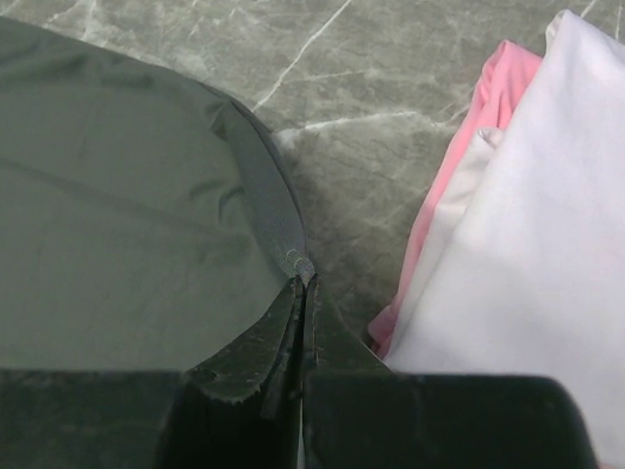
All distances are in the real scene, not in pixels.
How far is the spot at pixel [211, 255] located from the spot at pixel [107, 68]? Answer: In the real scene, the spot at pixel [211, 255] and the spot at pixel [107, 68] are separated by 13.4 centimetres, point to point.
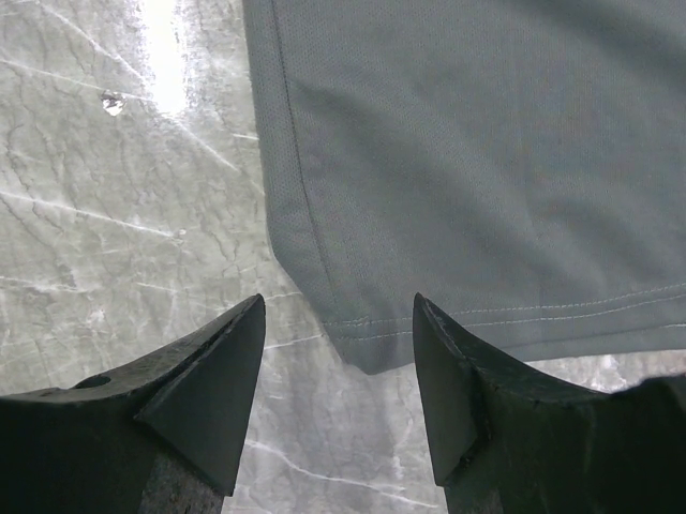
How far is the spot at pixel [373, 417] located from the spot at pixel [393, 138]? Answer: In the real scene, the spot at pixel [373, 417] and the spot at pixel [393, 138] are separated by 13.4 centimetres, point to point.
